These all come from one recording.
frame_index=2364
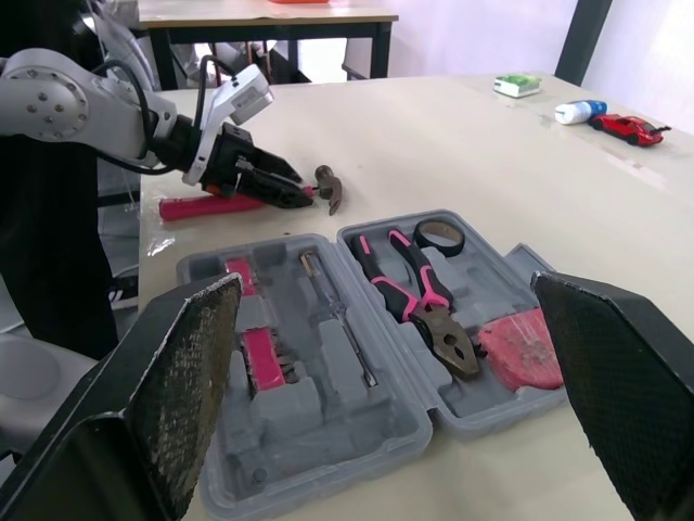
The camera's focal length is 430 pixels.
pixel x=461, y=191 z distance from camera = 468 millimeters
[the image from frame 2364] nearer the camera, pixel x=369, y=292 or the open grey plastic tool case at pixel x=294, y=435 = The open grey plastic tool case at pixel x=294, y=435
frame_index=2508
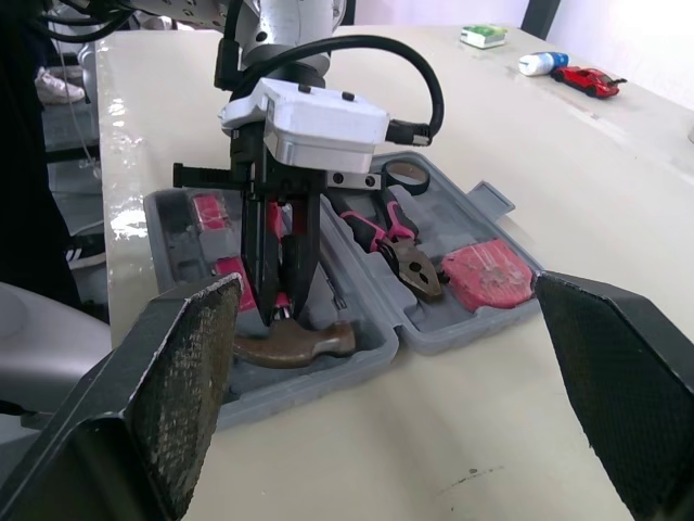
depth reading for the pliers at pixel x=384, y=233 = 309 millimeters
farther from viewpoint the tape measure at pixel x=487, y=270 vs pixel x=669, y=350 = The tape measure at pixel x=487, y=270
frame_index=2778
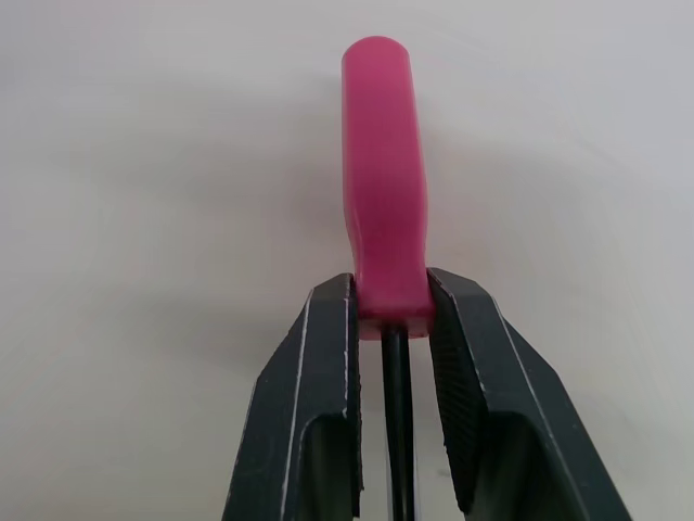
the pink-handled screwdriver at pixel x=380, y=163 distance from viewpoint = 100 millimeters
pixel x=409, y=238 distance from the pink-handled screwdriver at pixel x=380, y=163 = 20 millimeters
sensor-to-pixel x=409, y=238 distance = 93 millimeters
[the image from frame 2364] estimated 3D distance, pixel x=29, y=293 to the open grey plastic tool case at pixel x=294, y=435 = 814 millimeters
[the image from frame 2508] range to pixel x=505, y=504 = 203 millimeters
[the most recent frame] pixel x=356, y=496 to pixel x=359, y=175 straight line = 66 millimeters
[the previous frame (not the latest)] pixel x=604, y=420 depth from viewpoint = 74 millimeters
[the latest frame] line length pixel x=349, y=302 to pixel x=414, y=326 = 18 millimeters
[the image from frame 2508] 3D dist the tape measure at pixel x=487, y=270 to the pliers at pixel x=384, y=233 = 76 millimeters
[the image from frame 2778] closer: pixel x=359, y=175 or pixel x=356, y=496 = Pixel x=356, y=496
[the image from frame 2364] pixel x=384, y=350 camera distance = 265 millimeters
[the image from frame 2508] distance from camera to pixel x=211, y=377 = 81 millimeters
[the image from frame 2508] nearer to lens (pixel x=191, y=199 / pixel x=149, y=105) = Pixel x=191, y=199
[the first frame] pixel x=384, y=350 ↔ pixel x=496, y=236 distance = 199 millimeters
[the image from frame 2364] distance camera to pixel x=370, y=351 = 270 millimeters
